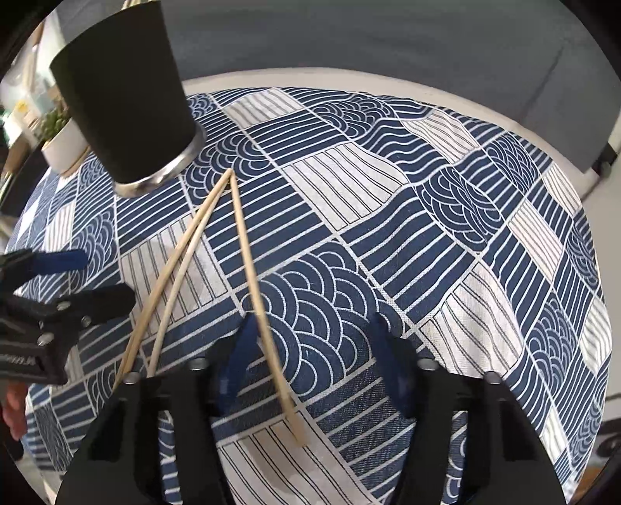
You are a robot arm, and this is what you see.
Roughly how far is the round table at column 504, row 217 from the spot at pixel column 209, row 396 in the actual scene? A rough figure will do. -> Best guess: 245 mm.
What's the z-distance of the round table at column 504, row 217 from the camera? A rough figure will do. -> Somewhere near 160 mm.
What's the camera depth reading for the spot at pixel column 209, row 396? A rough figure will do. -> Roughly 66 mm.
